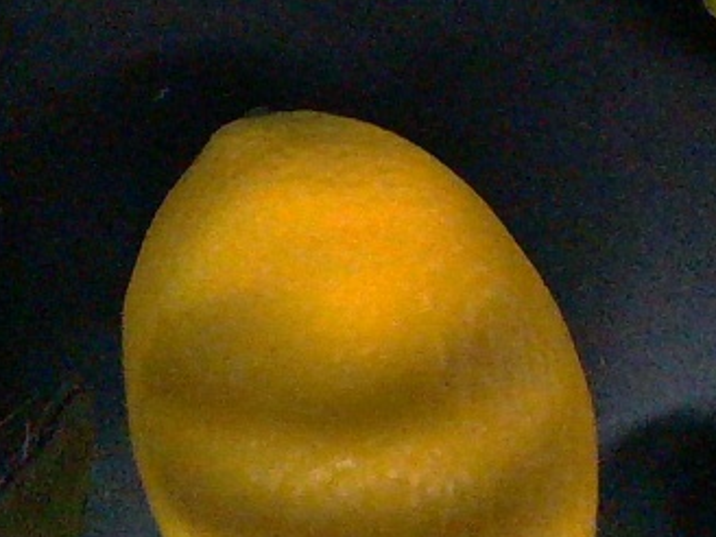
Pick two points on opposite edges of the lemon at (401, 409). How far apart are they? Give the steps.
Real size ≈ 6.2 cm
Opposite edges: (129, 438), (588, 390)
Size in the image = √((588 - 129)² + (438 - 390)²) = 462 px
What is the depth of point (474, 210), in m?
0.12
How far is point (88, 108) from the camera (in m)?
0.16
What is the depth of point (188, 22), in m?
0.16
